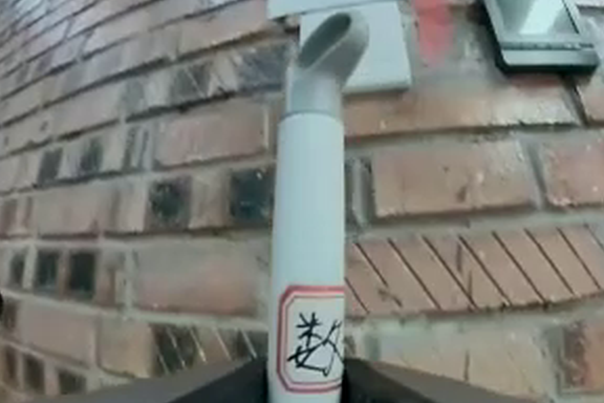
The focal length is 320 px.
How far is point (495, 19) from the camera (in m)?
0.21
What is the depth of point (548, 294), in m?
0.17
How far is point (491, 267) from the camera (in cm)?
18.6
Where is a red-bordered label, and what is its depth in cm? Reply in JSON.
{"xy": [309, 364], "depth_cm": 9.5}
